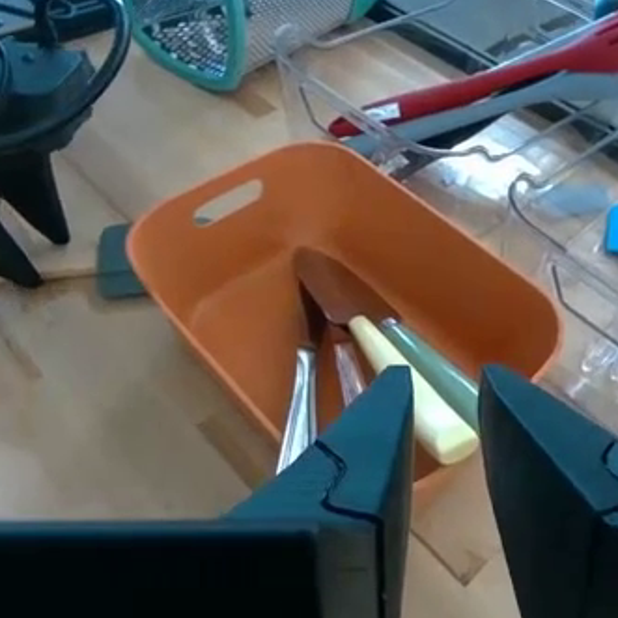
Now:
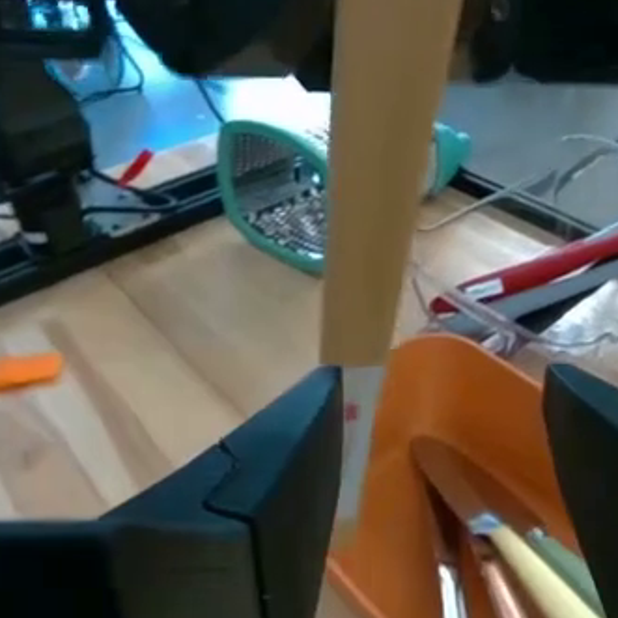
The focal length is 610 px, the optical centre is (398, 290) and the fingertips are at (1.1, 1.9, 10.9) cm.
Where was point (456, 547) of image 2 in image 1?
[319, 339]
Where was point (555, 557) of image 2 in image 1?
[401, 338]
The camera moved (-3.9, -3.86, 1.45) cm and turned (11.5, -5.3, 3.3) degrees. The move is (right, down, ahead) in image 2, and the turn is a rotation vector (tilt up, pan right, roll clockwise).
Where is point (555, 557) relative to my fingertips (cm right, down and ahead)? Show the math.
Same point in image 1: (401, 338)
Lens distortion: small
With the camera's turn undone = (401, 338) rotated by (-11.5, 5.3, -3.3) degrees = (465, 464)
Shift in y = 464 - 557 = -93 px
Pixels from centre = 464 - 290 = 174 px
Depth = (focal length * move down - pixels from centre * move ahead) / shift = (610 * (-3.86) - 174 * 1.45) / (-93) = (-2354.6 - 252.3) / (-93) = -2606.9 / (-93) = 28.0 cm
Right of the camera = (x - centre x) * depth / focal length = (555 - 398) * 28.0 / 610 = 7.2 cm
Down from the camera = (y - centre y) * depth / focal length = (557 - 290) * 28.0 / 610 = 12.3 cm
Offset = (right, down, depth) - fingertips = (7.2, 12.3, 28.0) - (1.1, 1.9, 10.9) = (6.1, 10.4, 17.1) cm
Would closing now pinch that exact spot? no
